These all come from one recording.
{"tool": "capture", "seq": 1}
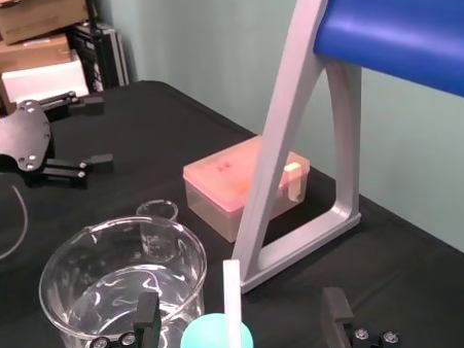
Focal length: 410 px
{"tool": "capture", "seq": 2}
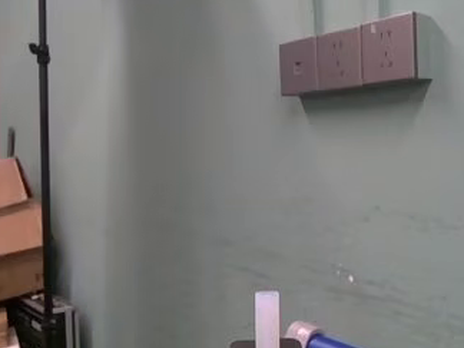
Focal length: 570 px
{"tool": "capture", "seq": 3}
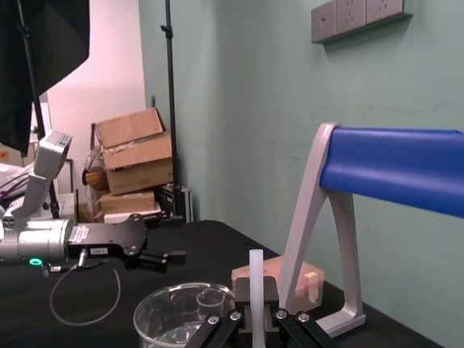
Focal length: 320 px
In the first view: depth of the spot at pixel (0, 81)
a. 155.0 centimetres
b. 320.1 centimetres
a. 155.0 centimetres

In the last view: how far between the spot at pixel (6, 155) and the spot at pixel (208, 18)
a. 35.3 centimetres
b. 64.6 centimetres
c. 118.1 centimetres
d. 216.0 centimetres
c. 118.1 centimetres

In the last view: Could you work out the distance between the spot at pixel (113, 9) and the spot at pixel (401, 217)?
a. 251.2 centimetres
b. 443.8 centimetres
a. 251.2 centimetres

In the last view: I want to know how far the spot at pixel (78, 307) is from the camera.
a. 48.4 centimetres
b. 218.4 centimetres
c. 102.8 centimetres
a. 48.4 centimetres

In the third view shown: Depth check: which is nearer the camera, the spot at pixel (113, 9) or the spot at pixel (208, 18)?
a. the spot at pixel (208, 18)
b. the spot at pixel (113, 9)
a. the spot at pixel (208, 18)

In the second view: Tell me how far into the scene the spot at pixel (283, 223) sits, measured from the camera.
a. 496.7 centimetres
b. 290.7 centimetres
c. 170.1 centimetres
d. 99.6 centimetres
d. 99.6 centimetres

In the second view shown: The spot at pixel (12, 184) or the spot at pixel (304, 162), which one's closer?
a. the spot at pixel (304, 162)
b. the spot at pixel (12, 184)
a. the spot at pixel (304, 162)

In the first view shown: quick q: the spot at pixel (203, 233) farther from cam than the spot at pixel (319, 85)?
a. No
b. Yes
a. No

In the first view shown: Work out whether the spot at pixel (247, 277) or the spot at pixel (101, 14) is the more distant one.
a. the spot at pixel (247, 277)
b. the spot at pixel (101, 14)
b. the spot at pixel (101, 14)

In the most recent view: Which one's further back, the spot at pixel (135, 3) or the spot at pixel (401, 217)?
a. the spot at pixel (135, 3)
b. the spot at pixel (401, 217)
a. the spot at pixel (135, 3)

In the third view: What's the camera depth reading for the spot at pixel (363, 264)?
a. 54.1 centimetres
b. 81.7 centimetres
b. 81.7 centimetres

